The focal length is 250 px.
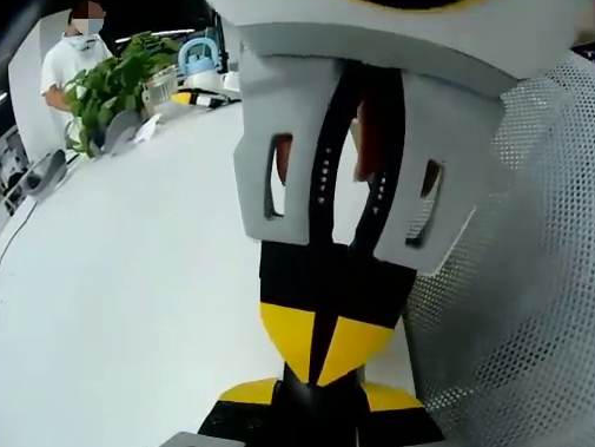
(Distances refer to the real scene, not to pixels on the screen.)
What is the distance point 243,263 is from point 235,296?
0.095 ft

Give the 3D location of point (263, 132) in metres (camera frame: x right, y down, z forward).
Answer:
(-0.011, -0.027, 0.071)

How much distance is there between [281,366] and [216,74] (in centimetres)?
73.0

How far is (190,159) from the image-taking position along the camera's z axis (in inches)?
13.14

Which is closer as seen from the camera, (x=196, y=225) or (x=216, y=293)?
(x=216, y=293)

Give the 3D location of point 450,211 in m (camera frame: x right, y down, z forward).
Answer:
(0.046, -0.005, 0.065)

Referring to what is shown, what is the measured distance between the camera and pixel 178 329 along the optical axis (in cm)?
14.4

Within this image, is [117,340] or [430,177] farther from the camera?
[117,340]

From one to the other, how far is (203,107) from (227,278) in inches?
22.85

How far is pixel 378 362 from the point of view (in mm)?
119

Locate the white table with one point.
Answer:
[111,309]

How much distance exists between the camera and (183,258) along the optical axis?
0.19 meters

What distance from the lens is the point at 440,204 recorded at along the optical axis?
6.5 cm

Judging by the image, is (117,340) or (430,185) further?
(117,340)

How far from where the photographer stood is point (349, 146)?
12.67 inches

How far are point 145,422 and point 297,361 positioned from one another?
114mm

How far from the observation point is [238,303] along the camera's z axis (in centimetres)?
15.6

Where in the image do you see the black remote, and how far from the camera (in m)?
(316, 445), 0.072 m

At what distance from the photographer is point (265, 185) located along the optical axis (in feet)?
0.25
